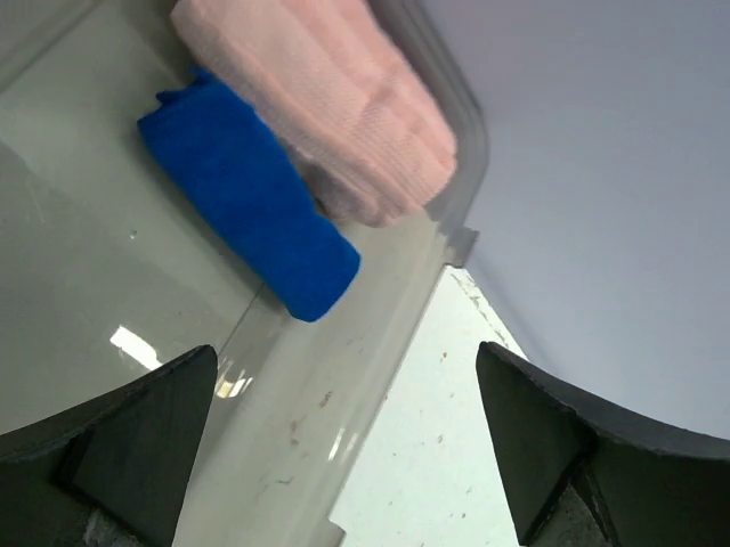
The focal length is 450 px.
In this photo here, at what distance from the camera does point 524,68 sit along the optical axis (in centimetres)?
29.3

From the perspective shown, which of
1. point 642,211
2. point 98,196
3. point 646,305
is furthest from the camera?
point 646,305

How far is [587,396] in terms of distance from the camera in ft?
0.327

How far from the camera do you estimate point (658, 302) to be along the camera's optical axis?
1.300 feet

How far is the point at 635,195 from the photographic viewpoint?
32.3cm

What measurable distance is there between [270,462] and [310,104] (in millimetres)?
249

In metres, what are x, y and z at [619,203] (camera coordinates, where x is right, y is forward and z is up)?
(0.188, 0.336, 0.056)

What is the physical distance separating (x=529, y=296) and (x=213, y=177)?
367 mm

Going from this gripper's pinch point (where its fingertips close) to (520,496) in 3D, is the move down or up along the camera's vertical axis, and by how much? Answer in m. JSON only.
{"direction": "down", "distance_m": 0.031}

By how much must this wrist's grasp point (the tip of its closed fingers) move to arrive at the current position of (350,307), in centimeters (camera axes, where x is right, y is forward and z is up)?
(-1.0, 22.4, -0.1)

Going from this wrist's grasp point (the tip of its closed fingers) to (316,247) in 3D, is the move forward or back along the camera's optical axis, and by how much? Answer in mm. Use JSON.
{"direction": "forward", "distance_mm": 141}

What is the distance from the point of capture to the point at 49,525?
70 mm

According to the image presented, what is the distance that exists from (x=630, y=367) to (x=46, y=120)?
0.567 metres

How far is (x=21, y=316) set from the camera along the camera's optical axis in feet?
0.730

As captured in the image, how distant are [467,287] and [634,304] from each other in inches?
6.32

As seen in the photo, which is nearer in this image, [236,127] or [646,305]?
[236,127]

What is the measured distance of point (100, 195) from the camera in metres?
0.244

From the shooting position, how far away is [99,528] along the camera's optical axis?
0.272ft

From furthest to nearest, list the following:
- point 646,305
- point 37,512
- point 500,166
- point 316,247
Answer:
point 646,305, point 500,166, point 316,247, point 37,512

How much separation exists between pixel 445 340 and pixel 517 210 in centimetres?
15.0

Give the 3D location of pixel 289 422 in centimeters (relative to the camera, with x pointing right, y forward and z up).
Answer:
(-6.3, 33.4, -10.9)

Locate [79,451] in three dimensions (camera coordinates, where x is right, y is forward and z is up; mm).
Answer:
(-51, 77, -31)

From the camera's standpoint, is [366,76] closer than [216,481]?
Yes

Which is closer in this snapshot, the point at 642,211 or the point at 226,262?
the point at 226,262

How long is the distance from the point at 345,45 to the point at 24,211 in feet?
0.624

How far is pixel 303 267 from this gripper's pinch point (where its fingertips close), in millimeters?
146

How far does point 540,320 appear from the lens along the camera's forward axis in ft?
1.705
